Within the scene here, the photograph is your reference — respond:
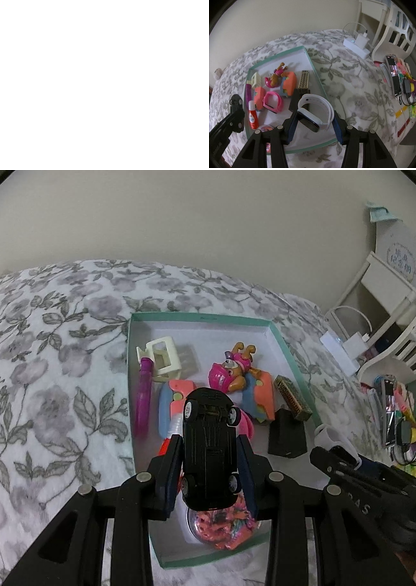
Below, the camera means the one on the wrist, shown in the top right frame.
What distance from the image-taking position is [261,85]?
21.8 cm

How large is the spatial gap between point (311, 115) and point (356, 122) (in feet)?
0.44

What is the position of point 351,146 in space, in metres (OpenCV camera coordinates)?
(0.032, 0.047, 0.049)

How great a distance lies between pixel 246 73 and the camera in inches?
10.16

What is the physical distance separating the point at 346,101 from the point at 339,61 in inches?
5.44

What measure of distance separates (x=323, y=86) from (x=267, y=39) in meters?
0.46

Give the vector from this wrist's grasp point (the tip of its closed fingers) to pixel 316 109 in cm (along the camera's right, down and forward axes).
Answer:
(0.6, 0.6, 5.3)

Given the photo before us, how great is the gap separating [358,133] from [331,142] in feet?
0.28

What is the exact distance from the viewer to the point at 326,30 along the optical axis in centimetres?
36.0

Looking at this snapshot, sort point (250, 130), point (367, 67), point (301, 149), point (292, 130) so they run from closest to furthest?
point (292, 130)
point (301, 149)
point (250, 130)
point (367, 67)

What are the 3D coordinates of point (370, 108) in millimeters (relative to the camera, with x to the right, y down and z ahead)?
(155, 49, 175)

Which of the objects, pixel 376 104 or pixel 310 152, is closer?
pixel 310 152

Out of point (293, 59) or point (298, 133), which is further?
point (293, 59)

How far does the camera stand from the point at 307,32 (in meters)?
0.35

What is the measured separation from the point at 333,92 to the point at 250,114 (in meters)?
0.23

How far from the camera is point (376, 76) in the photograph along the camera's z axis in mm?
217

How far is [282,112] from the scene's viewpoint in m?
0.18

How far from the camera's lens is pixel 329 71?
0.752 ft

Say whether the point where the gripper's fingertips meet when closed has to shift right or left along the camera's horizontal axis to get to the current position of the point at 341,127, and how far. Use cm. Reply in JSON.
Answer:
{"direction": "right", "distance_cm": 2.8}

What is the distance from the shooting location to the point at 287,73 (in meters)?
0.20

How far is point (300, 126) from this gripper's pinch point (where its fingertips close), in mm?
67

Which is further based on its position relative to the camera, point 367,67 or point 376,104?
point 367,67

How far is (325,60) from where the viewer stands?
0.821 ft

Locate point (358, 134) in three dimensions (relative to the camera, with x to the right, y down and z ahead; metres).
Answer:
(0.045, 0.043, 0.062)

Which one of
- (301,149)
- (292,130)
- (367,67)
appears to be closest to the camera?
(292,130)

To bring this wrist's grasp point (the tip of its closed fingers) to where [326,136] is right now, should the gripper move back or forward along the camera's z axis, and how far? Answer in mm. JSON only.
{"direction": "forward", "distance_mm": 26}

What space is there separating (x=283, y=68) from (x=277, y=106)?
134 mm
